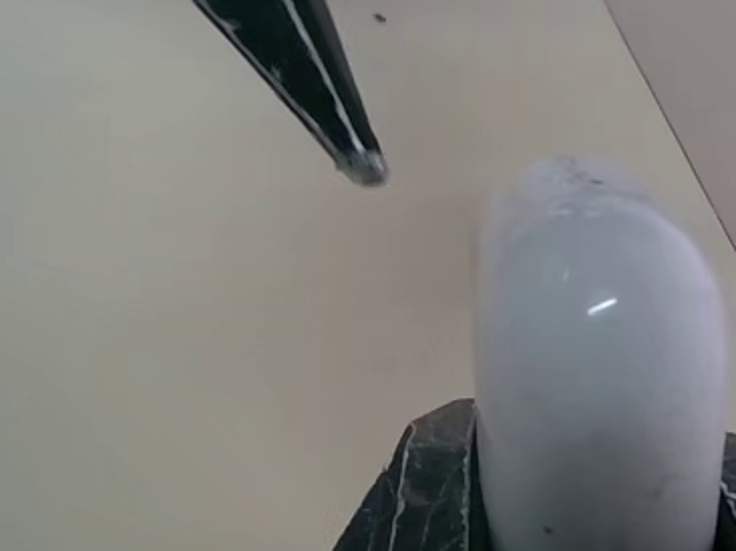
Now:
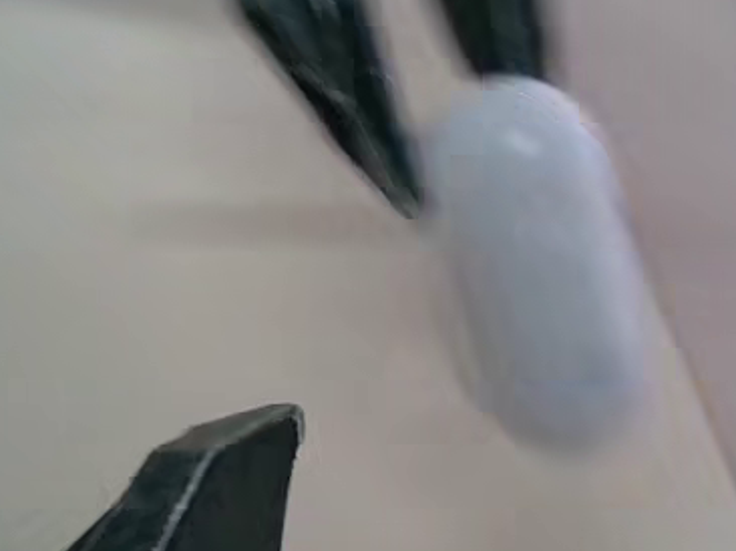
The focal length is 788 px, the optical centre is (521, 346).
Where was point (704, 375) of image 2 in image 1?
out of view
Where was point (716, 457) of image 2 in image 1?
out of view
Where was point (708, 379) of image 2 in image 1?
out of view
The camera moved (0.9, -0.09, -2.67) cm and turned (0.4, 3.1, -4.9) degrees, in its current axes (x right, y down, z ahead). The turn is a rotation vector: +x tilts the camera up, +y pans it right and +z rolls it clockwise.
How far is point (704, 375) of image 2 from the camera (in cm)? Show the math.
Match in image 1: out of view, so can't triangulate
Depth by eye ≈ 26.8 cm
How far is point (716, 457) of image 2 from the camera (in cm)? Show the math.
Match in image 1: out of view, so can't triangulate
Depth by eye ≈ 25.5 cm
